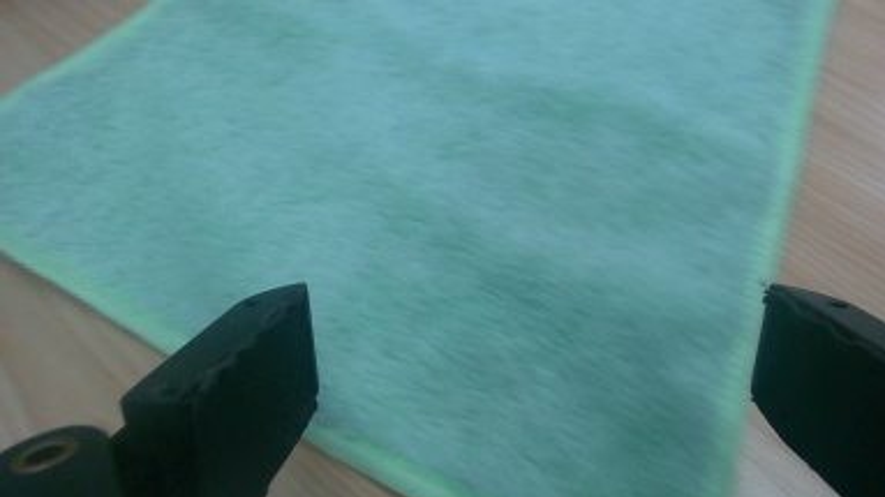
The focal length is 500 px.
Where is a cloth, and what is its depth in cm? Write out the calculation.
Location: (463, 209)
Edges: (47, 277), (768, 277)
Apparent size = 768 - 47 = 721 px
Real size ~ 21.3 cm
Depth = focal length * real size / apparent size = 500 * 21.3 / 721 = 14.8 cm
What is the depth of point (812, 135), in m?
0.161
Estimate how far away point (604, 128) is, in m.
0.167
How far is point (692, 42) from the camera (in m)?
0.184
